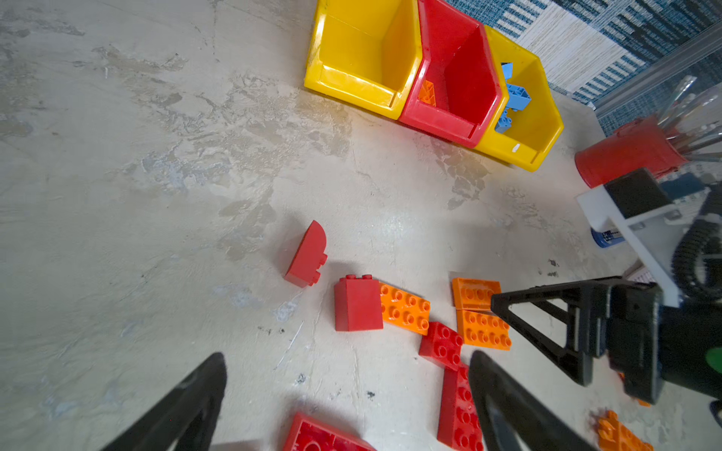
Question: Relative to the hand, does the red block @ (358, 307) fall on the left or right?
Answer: right

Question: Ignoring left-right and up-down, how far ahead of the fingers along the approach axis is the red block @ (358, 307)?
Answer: around 0.095 m

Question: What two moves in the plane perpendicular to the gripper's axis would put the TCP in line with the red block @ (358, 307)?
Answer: 0.011 m right and 0.069 m down

